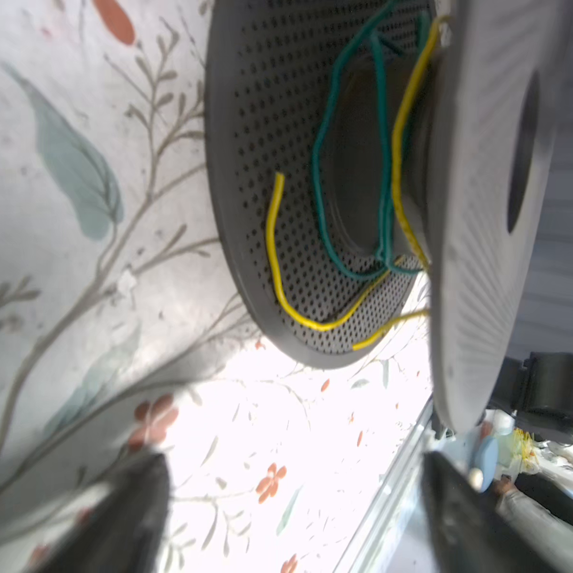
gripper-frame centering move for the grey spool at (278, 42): 4 mm left and 107 mm up
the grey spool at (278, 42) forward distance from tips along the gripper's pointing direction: 65 mm
